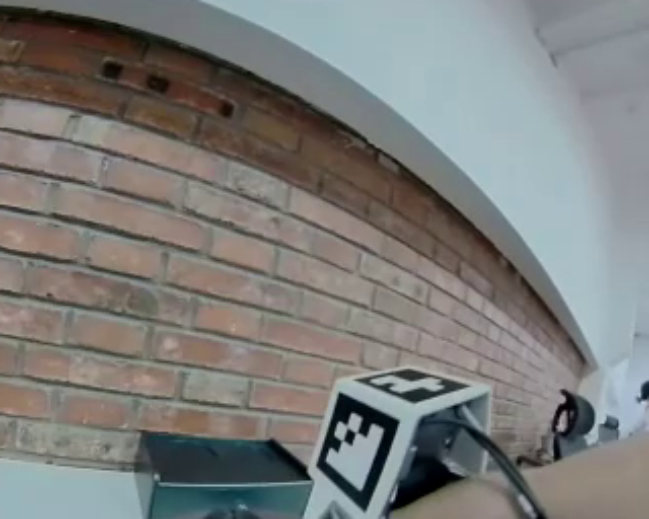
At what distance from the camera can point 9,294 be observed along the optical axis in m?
0.278

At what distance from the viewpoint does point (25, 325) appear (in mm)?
284

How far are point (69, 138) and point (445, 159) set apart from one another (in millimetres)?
654

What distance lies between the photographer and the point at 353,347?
0.630 meters

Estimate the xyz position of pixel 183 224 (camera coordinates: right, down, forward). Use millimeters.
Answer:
(-209, -63, 447)

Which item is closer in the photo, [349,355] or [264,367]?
[264,367]

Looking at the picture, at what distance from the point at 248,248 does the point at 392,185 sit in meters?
0.392

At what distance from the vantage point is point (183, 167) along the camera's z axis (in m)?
0.460

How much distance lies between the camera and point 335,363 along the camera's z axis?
0.597m

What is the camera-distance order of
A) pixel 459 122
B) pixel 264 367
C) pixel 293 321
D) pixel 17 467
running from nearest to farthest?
1. pixel 17 467
2. pixel 264 367
3. pixel 293 321
4. pixel 459 122

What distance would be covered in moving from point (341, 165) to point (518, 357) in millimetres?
1077

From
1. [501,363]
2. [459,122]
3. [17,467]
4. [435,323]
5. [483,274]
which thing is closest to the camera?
[17,467]

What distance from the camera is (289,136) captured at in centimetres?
58.6

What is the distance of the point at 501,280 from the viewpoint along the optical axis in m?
1.076

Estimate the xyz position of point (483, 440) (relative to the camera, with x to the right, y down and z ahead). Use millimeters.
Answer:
(90, 87, 143)

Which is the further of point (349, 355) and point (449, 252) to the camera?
point (449, 252)

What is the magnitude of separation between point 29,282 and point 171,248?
21.4 centimetres

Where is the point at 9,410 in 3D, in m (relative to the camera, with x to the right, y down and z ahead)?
(-0.431, 0.182, 0.241)

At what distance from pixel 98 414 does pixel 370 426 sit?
41.3cm

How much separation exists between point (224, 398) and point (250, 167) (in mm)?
398

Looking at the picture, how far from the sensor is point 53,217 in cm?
33.2

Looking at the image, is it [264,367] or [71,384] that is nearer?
[71,384]

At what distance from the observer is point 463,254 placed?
914 mm
